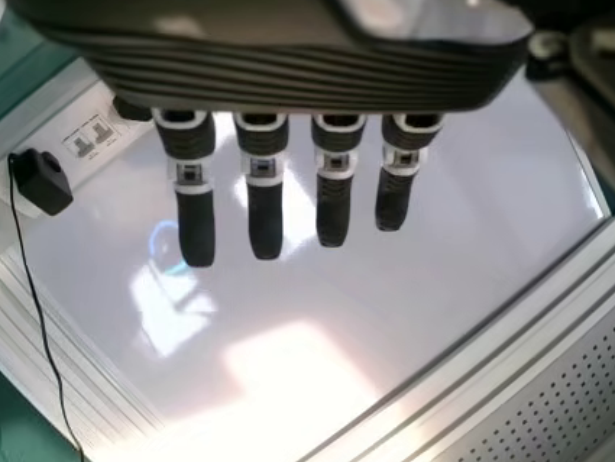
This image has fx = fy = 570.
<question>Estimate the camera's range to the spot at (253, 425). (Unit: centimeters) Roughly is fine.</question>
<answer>64 cm.</answer>
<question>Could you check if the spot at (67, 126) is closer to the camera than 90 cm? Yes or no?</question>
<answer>Yes.</answer>
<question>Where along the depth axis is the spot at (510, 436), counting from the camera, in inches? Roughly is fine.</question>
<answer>28 in.</answer>
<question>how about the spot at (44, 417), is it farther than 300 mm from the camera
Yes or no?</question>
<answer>Yes.</answer>
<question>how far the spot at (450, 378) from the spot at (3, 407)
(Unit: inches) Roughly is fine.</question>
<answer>21 in.</answer>
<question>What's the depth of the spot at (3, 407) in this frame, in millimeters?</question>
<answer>580 mm.</answer>
